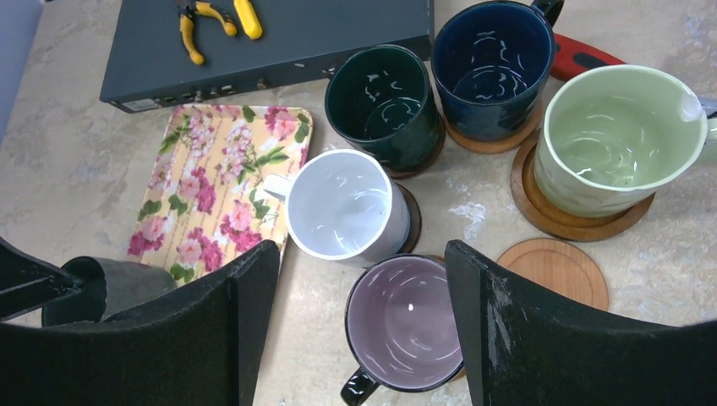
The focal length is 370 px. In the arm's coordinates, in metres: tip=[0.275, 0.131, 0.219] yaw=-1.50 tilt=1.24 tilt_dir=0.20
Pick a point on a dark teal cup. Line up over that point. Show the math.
Dark teal cup: pixel (381, 113)
Going straight down, the gripper lands at: (443, 292)
Gap right in the image: about -0.044 m
Gap up in the image: about 0.173 m
Image right, in the arm's axes = (cos(yaw), sin(yaw)) = (cos(-1.50), sin(-1.50)) = (0.071, -0.997)
Image up, in the arm's axes = (-sin(yaw), cos(yaw)) = (0.997, 0.071)
Move = gap right * image right + gap up * image up = -0.044 * (0.071, -0.997) + 0.173 * (0.997, 0.071) = (0.169, 0.056) m
New position = tip + move = (0.275, 0.131) + (0.169, 0.056) = (0.444, 0.187) m
Distance to move = sqrt(0.169^2 + 0.056^2) = 0.178 m
Lined up before moving (within 0.02 m)? 0.178 >= 0.02, so no
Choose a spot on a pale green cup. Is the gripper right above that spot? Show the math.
Pale green cup: pixel (628, 128)
Going straight down, the gripper lands at: (443, 292)
Gap right in the image: about 0.154 m
Gap up in the image: about 0.111 m
Image right, in the arm's axes = (cos(yaw), sin(yaw)) = (cos(-1.50), sin(-1.50)) = (0.071, -0.997)
Image up, in the arm's axes = (-sin(yaw), cos(yaw)) = (0.997, 0.071)
Move = gap right * image right + gap up * image up = 0.154 * (0.071, -0.997) + 0.111 * (0.997, 0.071) = (0.122, -0.146) m
New position = tip + move = (0.275, 0.131) + (0.122, -0.146) = (0.397, -0.015) m
Distance to move = sqrt(0.122^2 + (-0.146)^2) = 0.190 m
Lined up (within 0.02 m)? 0.190 >= 0.02, so no
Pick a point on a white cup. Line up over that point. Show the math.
White cup: pixel (347, 209)
Going straight down, the gripper lands at: (443, 292)
Gap right in the image: about -0.087 m
Gap up in the image: about 0.081 m
Image right, in the arm's axes = (cos(yaw), sin(yaw)) = (cos(-1.50), sin(-1.50)) = (0.071, -0.997)
Image up, in the arm's axes = (-sin(yaw), cos(yaw)) = (0.997, 0.071)
Move = gap right * image right + gap up * image up = -0.087 * (0.071, -0.997) + 0.081 * (0.997, 0.071) = (0.075, 0.092) m
New position = tip + move = (0.275, 0.131) + (0.075, 0.092) = (0.350, 0.223) m
Distance to move = sqrt(0.075^2 + 0.092^2) = 0.119 m
Lined up before moving (within 0.02 m)? 0.119 >= 0.02, so no
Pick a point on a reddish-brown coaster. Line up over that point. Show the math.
Reddish-brown coaster: pixel (571, 227)
Going straight down, the gripper lands at: (443, 292)
Gap right in the image: about 0.110 m
Gap up in the image: about 0.047 m
Image right, in the arm's axes = (cos(yaw), sin(yaw)) = (cos(-1.50), sin(-1.50)) = (0.071, -0.997)
Image up, in the arm's axes = (-sin(yaw), cos(yaw)) = (0.997, 0.071)
Move = gap right * image right + gap up * image up = 0.110 * (0.071, -0.997) + 0.047 * (0.997, 0.071) = (0.055, -0.106) m
New position = tip + move = (0.275, 0.131) + (0.055, -0.106) = (0.330, 0.025) m
Distance to move = sqrt(0.055^2 + (-0.106)^2) = 0.119 m
Lined up before moving (within 0.02 m)? 0.119 >= 0.02, so no
